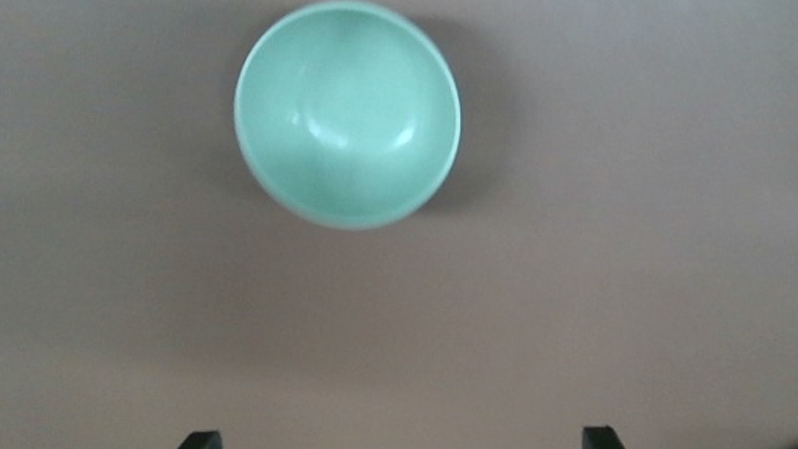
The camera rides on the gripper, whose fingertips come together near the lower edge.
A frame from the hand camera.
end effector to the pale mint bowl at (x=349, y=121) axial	25.0 cm
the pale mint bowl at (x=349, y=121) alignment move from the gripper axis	5.0 cm left and 9.3 cm up
